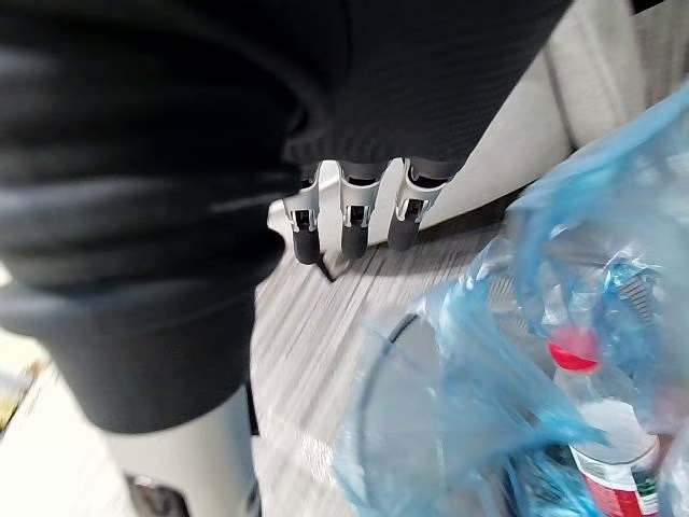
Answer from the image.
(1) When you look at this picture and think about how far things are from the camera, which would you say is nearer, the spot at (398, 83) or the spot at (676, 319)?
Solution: spot at (398, 83)
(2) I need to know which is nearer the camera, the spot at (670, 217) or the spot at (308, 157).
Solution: spot at (308, 157)
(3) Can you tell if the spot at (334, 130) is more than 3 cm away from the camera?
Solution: Yes
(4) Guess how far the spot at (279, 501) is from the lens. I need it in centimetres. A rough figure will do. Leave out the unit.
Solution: 54
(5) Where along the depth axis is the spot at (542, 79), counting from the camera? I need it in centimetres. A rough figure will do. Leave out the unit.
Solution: 32
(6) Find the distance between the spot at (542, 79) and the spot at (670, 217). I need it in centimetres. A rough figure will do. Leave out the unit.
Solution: 30
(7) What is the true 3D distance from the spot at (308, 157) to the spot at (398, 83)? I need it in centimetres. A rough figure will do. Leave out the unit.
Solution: 3
